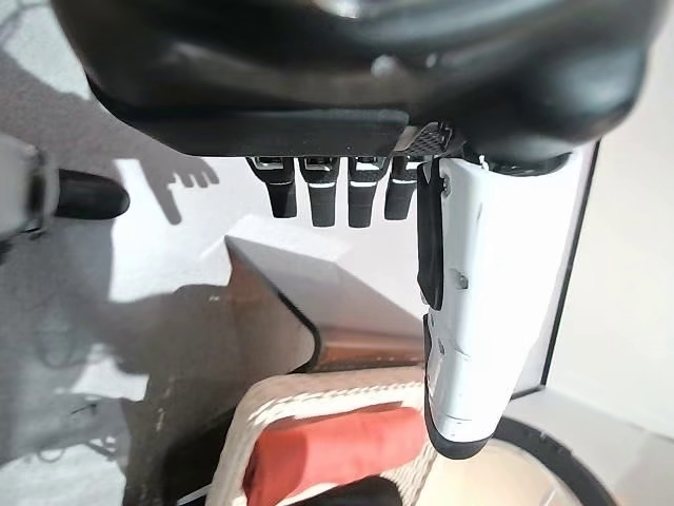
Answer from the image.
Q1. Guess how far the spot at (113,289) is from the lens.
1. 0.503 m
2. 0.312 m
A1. 1

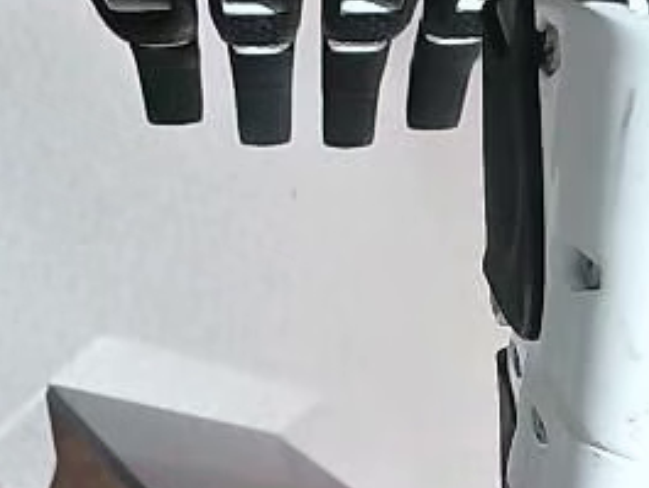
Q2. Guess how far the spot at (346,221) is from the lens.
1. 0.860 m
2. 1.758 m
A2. 1

